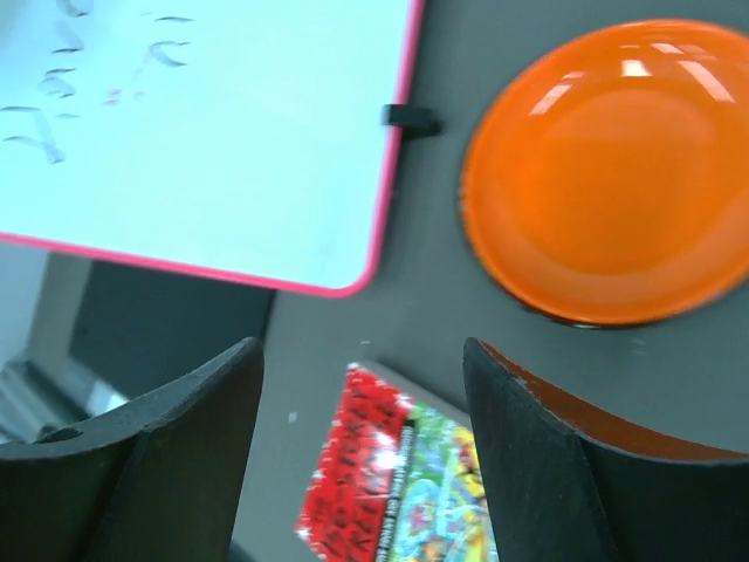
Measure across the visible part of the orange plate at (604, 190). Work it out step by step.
Physical size ≈ 15.0 cm
Opposite edges: (605, 29), (605, 323)
Size in the image = 323 - 29 = 294 px
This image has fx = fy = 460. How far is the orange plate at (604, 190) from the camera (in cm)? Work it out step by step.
Depth = focal length * physical size / size in the image = 460 * 15.0 / 294 = 23.5 cm
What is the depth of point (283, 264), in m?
0.295
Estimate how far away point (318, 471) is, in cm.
31.0
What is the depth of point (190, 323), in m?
0.434
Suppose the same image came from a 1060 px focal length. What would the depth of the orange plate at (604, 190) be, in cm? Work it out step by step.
Depth = focal length * physical size / size in the image = 1060 * 15.0 / 294 = 54.1 cm
